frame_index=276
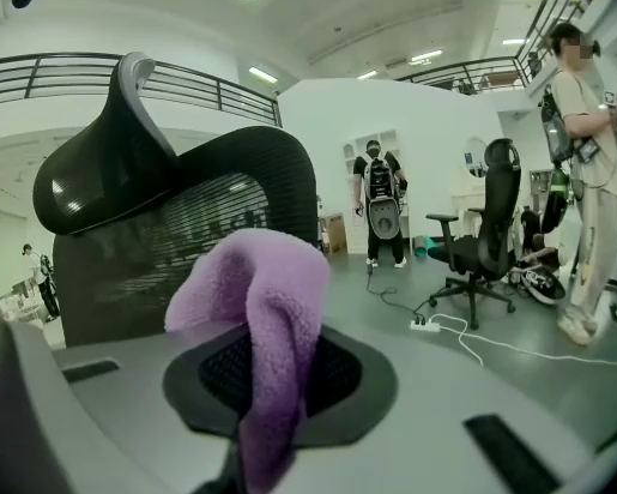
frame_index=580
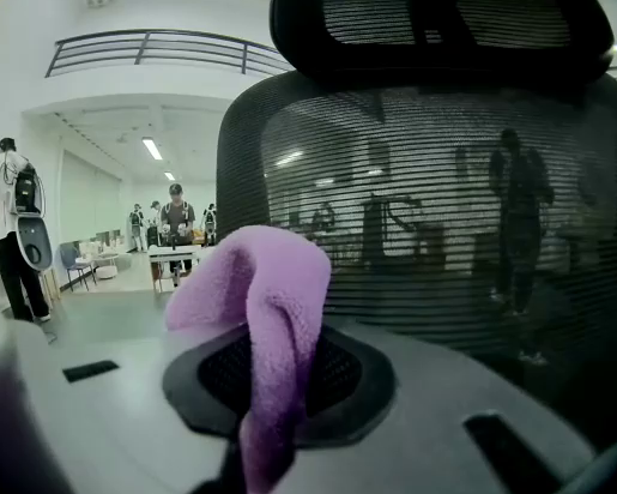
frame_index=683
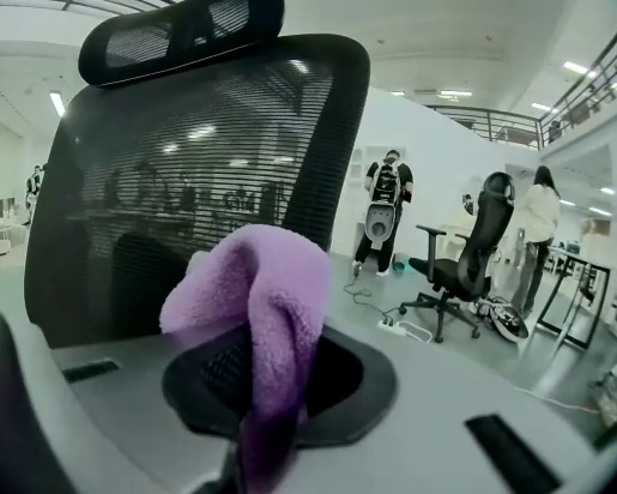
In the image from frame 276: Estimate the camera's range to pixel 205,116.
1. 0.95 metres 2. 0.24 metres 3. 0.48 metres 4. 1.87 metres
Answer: 4
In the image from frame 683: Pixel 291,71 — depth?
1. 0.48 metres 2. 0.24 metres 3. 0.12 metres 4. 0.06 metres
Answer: 3
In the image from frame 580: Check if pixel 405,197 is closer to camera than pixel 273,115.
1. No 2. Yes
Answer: 2
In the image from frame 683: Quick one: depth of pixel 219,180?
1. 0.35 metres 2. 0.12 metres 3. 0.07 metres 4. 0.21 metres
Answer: 2
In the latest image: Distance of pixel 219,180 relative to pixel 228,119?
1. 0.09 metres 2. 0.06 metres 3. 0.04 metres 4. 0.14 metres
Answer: 2
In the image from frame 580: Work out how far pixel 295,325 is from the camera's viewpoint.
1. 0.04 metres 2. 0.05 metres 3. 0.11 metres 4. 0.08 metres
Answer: 4
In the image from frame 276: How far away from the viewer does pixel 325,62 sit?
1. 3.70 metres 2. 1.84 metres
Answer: 1
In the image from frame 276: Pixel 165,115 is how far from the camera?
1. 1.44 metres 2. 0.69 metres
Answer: 1
